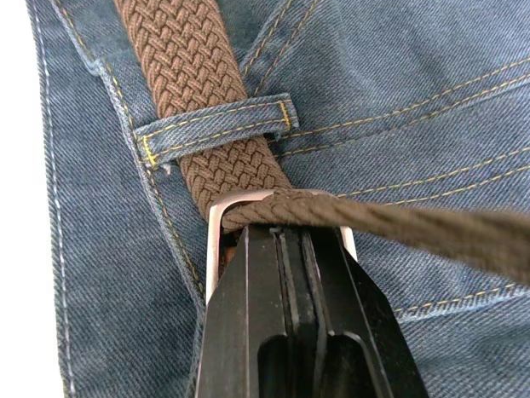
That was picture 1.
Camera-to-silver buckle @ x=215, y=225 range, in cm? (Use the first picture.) 8.5 cm
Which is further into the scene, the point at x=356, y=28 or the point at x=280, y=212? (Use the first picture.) the point at x=356, y=28
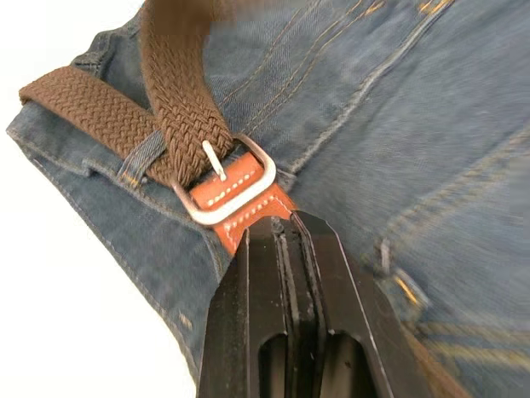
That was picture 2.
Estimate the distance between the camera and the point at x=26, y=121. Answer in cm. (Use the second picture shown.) 19.0 cm
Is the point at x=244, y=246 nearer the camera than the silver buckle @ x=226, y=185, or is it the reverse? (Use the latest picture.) the point at x=244, y=246
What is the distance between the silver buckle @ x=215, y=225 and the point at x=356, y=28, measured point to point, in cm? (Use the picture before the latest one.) 9.4 cm
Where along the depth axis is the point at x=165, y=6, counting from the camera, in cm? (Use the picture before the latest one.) 10.7 cm
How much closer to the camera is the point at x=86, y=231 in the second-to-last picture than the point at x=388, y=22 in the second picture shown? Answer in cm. 7.3 cm
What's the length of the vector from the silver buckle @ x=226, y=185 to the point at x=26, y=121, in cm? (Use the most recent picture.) 14.0 cm
